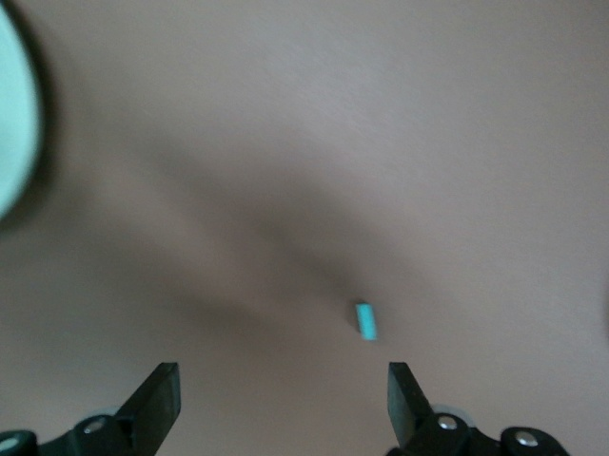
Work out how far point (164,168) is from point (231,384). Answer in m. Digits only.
0.172

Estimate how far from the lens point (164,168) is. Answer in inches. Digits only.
9.8

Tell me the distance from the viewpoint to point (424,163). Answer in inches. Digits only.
9.7

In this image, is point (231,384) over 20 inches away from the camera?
nope

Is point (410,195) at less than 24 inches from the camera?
yep

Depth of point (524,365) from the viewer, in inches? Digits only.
11.1

